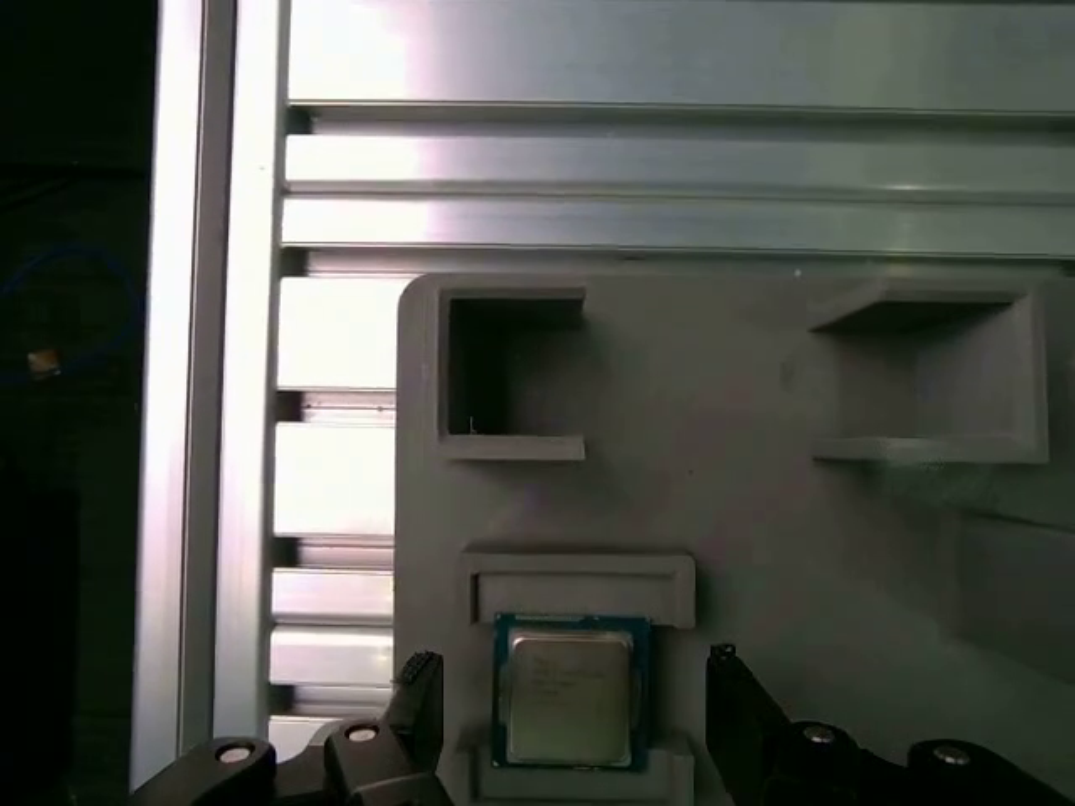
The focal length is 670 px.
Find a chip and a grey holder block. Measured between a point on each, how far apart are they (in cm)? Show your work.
Chip: at (568, 697), depth ~ 15.7 cm
Grey holder block: at (650, 586), depth ~ 16.2 cm
Difference across the image ~ 3.2 cm
Depth difference = 16.2 - 15.7 = 0.5 cm
Straight-line distance = sqrt(difference across the image**2 + depth difference**2) = sqrt(3.2**2 + 0.5**2) = 3.2 cm
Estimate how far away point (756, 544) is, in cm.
17.1
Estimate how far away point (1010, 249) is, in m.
0.180
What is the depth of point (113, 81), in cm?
105.8
